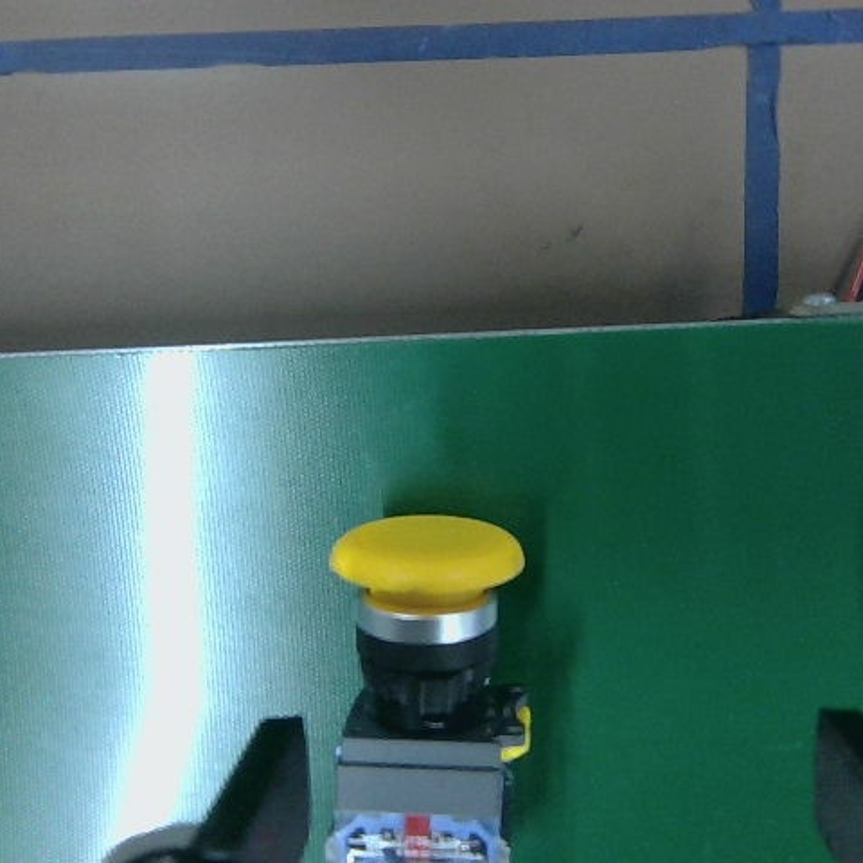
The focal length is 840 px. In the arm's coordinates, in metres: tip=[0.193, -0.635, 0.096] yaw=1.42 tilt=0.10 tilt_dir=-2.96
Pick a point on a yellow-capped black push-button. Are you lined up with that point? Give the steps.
Yellow-capped black push-button: at (427, 631)
Going straight down, the gripper lands at: (551, 680)
Error right in the picture ≈ -0.025 m
Error up in the picture ≈ 0.018 m
Picture right, in the arm's axes = (cos(yaw), sin(yaw)) = (cos(1.42), sin(1.42)) = (0.150, 0.989)
Picture up, in the arm's axes = (-sin(yaw), cos(yaw)) = (-0.989, 0.150)
Move = error right × picture right + error up × picture up = -0.025 × (0.150, 0.989) + 0.018 × (-0.989, 0.150) = (-0.022, -0.022) m
Target = tip + move = (0.193, -0.635) + (-0.022, -0.022) = (0.171, -0.657) m
Distance to move = √((-0.022)² + (-0.022)²) = 0.031 m
Lined up (within 0.02 m)? 0.031 ≥ 0.02, so no
